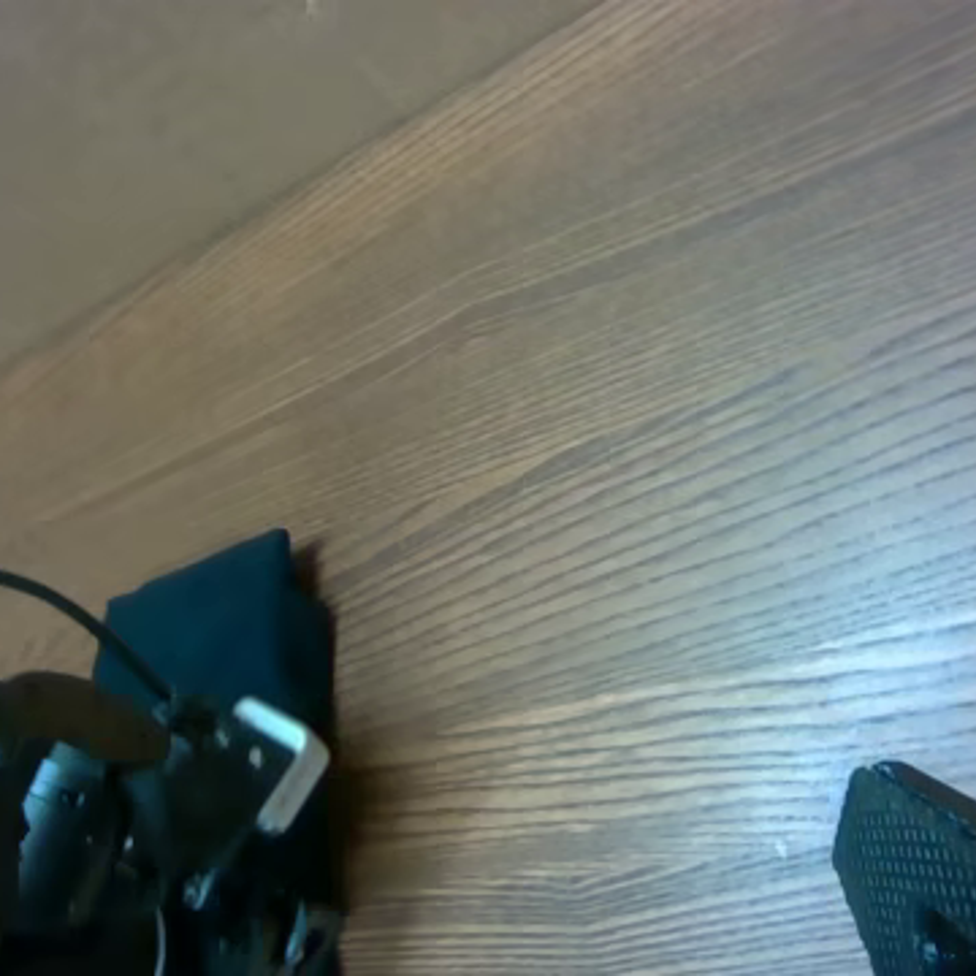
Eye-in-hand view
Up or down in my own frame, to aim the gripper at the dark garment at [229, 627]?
down
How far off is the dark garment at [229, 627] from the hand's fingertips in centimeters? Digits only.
40.5
